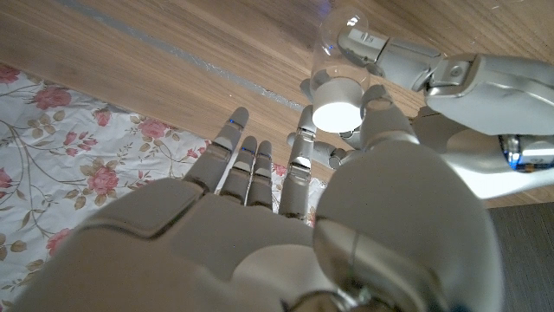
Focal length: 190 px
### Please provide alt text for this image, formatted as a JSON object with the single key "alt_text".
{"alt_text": "Grey robotic hands near a wooden surface, with one holding a clear object that has a white end."}

### How far do you reckon pixel (413, 46) is from pixel (441, 26) (centimetres)?
14.3

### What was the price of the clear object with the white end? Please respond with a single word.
Unknown

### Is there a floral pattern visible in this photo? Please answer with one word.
Yes

### As seen in the photo, which lies farther from the camera: pixel (55, 63) or pixel (413, 46)?
pixel (55, 63)

### Between pixel (215, 19) and the white cap @ (338, 103), what's the distance (centimetres)?
21.7

### how far past pixel (440, 85) is pixel (215, 19), depth-wise
[centimetres]
12.0

